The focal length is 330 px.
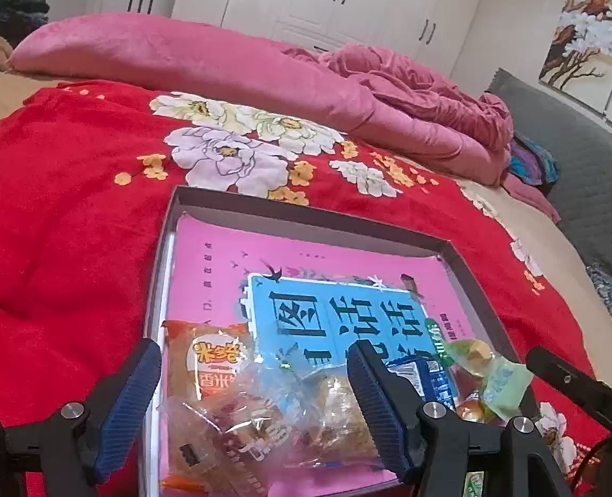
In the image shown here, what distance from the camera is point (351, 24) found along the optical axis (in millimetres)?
2141

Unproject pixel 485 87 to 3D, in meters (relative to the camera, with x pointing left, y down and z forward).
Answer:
(-1.464, -1.252, 2.075)

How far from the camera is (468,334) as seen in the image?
289 millimetres

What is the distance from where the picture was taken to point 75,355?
139 mm

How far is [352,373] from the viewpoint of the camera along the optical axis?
111mm

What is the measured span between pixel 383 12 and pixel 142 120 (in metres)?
2.597

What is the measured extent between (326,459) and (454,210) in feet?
1.497

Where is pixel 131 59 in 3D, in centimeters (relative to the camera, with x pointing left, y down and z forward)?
(29.7, -34.6, 45.1)

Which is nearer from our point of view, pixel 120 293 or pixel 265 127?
pixel 120 293

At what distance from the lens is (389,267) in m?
0.321

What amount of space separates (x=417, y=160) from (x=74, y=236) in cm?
74.3

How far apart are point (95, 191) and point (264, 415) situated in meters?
0.234

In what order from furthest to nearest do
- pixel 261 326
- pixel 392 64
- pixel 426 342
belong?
pixel 392 64
pixel 426 342
pixel 261 326

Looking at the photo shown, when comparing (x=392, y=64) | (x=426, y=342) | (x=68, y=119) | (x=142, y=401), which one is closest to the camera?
(x=142, y=401)

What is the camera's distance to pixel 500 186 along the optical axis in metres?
1.178

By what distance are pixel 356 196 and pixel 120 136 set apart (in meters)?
0.288

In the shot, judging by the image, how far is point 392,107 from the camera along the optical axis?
68.6cm

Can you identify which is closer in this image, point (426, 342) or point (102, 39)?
point (426, 342)

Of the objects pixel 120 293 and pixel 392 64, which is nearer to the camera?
pixel 120 293

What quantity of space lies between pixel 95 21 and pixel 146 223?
1.996 feet

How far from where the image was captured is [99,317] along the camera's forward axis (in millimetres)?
162

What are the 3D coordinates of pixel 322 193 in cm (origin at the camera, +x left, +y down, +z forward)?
(-1.9, -6.3, 37.4)

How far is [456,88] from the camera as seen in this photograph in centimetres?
88.8
